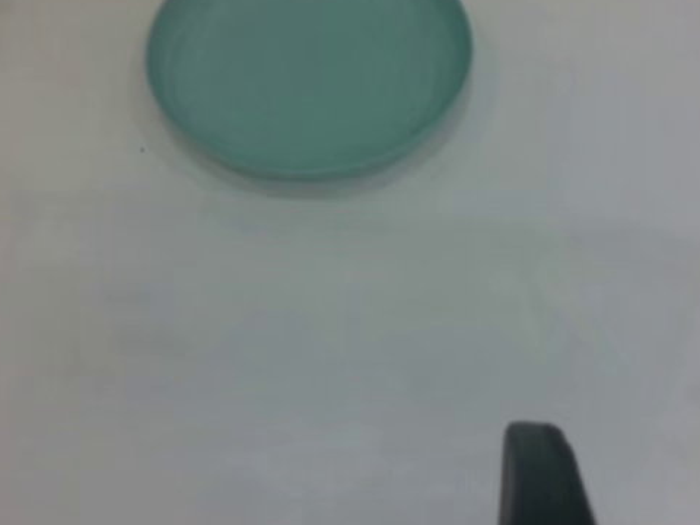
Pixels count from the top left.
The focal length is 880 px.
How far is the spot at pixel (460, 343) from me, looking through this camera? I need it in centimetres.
47.2 centimetres

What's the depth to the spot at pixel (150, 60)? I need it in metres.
0.555 metres

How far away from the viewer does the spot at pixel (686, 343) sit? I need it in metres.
0.470 metres

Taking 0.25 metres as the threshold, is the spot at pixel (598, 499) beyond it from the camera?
yes

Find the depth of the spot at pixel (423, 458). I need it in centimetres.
44.1 centimetres

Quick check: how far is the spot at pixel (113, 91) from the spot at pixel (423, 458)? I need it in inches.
12.0 inches

